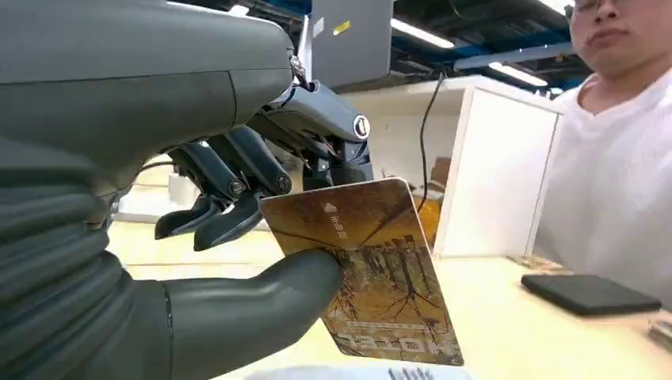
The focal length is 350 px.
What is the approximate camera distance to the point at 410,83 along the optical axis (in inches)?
22.01

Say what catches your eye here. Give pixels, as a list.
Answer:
- brown-gold card (372, 270)
